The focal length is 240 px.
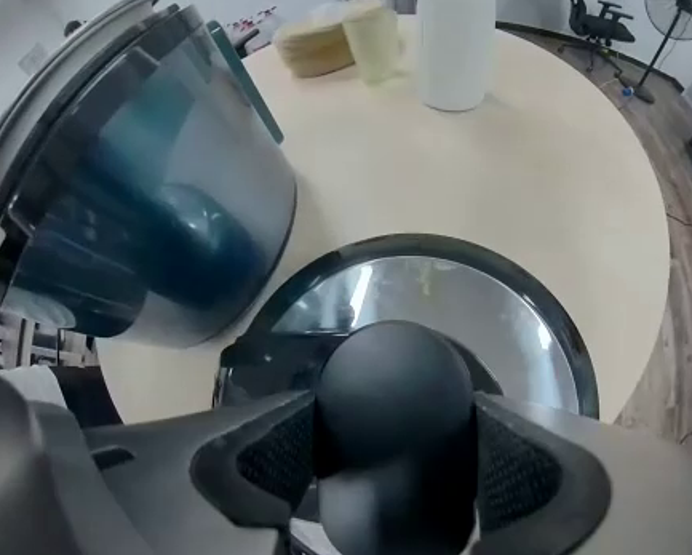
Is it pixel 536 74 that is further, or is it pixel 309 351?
pixel 536 74

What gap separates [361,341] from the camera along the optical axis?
0.102 metres

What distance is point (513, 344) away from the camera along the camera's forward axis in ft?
0.369

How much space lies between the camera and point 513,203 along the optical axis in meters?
0.185

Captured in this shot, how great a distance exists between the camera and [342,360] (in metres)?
0.102

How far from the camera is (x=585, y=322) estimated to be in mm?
131

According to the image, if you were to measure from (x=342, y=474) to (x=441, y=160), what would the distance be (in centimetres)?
27.1

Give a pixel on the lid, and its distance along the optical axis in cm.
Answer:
[521,323], 11.5 cm

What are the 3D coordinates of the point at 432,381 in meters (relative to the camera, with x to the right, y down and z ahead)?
(0.035, 0.044, 0.091)

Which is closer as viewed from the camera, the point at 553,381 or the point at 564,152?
the point at 553,381

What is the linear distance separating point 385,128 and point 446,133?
0.245 feet

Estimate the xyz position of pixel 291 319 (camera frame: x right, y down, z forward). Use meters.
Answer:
(-0.035, 0.026, 0.155)

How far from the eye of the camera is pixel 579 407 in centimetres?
9.3

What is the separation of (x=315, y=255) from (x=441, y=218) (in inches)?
4.75

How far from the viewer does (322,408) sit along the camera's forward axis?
0.100 meters

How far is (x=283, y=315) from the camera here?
15.7 cm

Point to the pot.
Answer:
[139,191]

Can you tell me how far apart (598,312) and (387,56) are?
41.3 centimetres
